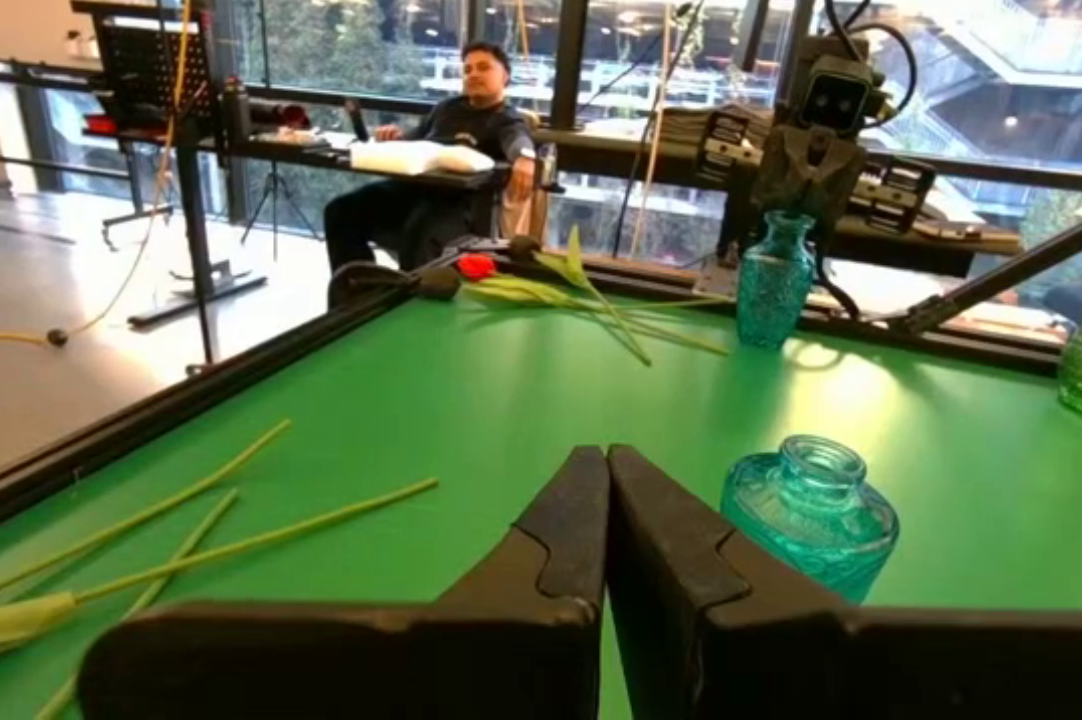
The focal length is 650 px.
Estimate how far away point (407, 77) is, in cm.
337.0
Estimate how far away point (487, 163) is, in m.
2.267
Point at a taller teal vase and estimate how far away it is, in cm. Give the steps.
Location: (773, 284)
Edges: (738, 274), (809, 285)
Size in the image = √((809 − 738)² + (285 − 274)²) = 72 px
Physical size ≈ 7.0 cm
Distance = focal length × physical size ÷ size in the image = 650 × 7.0 ÷ 72 = 63.2 cm
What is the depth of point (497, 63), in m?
2.473
